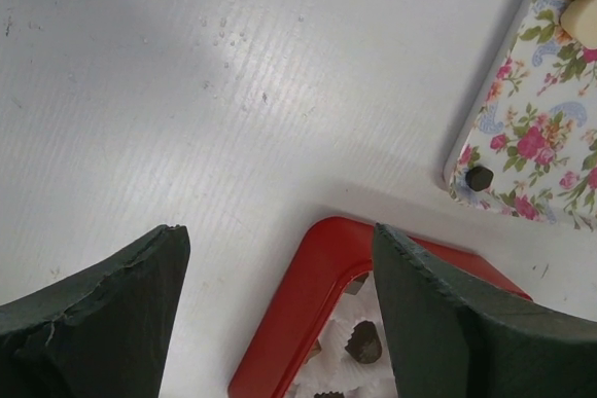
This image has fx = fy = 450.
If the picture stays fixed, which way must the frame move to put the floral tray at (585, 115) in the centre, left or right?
right
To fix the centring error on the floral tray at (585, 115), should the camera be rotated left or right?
right
